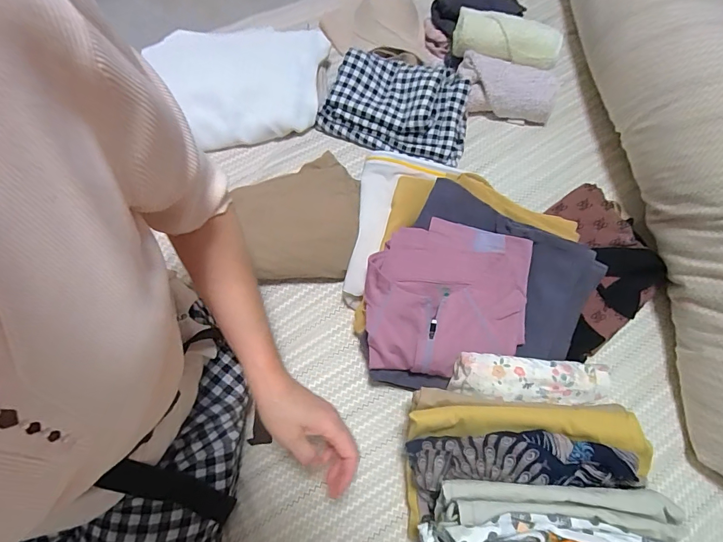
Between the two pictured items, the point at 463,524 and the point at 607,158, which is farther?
the point at 607,158

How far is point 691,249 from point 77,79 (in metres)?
0.64

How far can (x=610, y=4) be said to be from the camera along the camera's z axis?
0.66 metres

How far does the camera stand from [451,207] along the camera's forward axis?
540 mm

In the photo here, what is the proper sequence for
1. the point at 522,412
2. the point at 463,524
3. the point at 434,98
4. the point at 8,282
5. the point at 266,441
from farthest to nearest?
the point at 434,98, the point at 266,441, the point at 522,412, the point at 463,524, the point at 8,282

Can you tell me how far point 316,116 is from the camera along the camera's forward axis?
68.9 cm

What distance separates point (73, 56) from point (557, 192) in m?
0.65

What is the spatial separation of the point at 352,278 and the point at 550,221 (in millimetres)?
299

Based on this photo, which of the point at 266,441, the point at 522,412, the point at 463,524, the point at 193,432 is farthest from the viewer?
the point at 266,441

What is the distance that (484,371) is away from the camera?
458mm

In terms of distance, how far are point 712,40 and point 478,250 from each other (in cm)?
39.4

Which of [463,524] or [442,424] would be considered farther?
[442,424]

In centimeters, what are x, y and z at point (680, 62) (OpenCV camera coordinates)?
(42.1, -27.5, 52.9)

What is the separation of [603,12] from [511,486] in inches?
29.77

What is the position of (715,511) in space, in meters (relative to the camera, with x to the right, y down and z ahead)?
(0.458, 0.312, 0.486)

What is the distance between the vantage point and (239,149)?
0.68 meters

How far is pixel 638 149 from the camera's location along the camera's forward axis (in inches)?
22.84

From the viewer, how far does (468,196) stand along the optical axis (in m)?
0.54

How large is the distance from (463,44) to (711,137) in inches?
14.99

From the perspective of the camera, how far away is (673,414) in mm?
532

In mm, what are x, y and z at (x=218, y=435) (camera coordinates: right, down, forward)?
(-173, 201, 485)

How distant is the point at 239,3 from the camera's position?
56.50 inches
